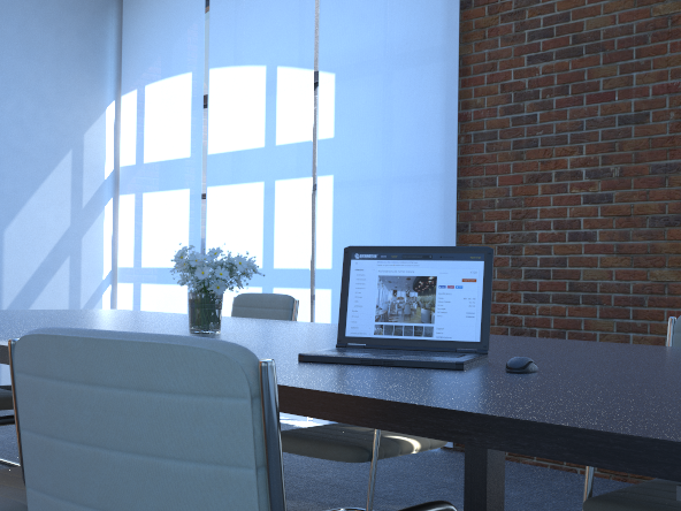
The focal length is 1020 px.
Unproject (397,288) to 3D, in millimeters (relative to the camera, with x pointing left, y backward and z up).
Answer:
(-143, -2597, -83)

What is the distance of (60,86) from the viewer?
845 cm

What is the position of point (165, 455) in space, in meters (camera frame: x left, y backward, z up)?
(0.25, -1.41, -0.28)

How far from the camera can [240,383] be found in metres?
1.34

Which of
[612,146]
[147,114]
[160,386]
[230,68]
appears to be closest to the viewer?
[160,386]

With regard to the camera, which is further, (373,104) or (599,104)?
(373,104)

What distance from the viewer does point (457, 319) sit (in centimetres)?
253

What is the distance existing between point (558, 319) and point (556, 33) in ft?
5.07

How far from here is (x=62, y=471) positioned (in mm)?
1551

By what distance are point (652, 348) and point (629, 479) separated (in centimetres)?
228

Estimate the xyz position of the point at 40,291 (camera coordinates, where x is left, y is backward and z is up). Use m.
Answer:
(2.48, -8.31, -0.30)

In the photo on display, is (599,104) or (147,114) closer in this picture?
(599,104)

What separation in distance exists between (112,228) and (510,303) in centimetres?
422

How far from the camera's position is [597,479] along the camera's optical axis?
530 centimetres

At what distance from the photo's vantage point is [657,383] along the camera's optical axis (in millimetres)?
2041

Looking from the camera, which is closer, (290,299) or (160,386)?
(160,386)

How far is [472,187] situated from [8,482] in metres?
3.73

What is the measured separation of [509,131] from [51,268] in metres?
4.29

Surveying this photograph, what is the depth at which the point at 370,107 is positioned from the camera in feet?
21.4

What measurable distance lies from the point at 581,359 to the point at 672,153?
2784mm

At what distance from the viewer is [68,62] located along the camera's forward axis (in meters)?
8.50

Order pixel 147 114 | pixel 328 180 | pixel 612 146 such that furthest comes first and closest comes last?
pixel 147 114 > pixel 328 180 > pixel 612 146

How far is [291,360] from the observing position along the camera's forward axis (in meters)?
2.39
